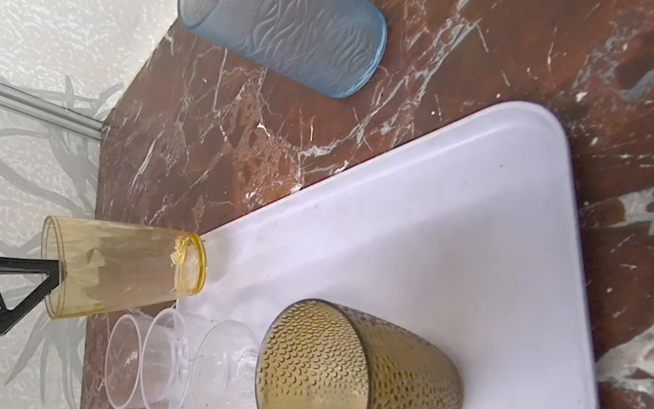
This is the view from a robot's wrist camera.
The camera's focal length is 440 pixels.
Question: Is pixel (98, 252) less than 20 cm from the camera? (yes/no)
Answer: No.

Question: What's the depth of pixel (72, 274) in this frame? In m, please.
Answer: 0.354 m.

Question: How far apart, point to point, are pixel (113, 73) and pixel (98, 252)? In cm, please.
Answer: 55.8 cm.

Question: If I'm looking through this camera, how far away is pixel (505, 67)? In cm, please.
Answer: 30.6 cm.

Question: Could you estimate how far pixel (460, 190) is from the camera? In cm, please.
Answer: 29.9 cm.

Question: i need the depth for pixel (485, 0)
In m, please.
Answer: 0.330 m.

